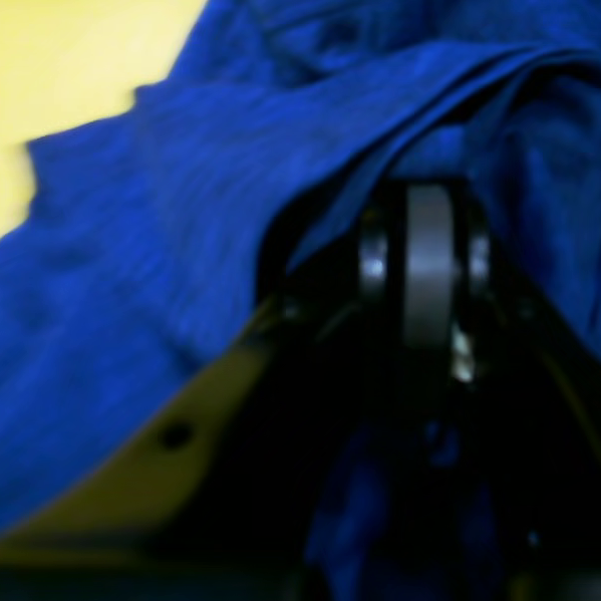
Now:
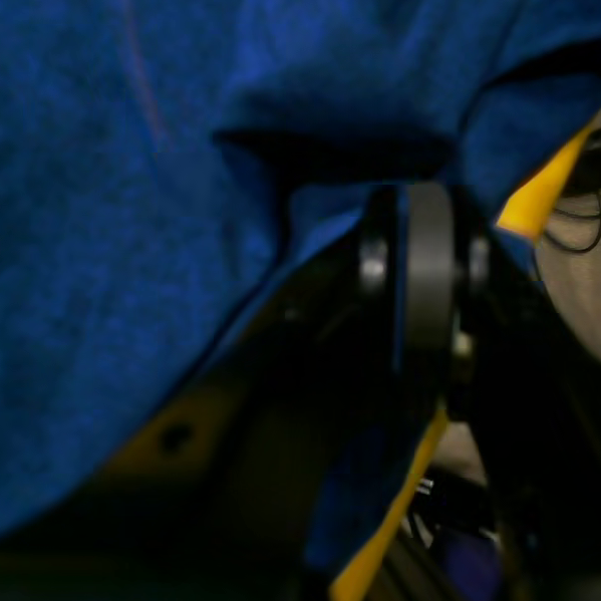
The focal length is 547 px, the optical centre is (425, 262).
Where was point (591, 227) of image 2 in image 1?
out of view
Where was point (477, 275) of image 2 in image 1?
on the gripper
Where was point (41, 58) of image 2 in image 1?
hidden
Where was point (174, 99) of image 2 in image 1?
hidden
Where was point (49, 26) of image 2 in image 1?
hidden
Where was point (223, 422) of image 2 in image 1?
on the gripper
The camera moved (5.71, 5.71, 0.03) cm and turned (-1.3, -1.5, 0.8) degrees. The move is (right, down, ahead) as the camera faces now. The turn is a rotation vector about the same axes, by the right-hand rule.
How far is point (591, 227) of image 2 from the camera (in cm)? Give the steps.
In image 1: out of view, so can't triangulate
Depth ≈ 107.2 cm
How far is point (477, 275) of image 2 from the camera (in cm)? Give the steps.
In image 1: it moves with the camera, so can't triangulate
Depth ≈ 9.2 cm
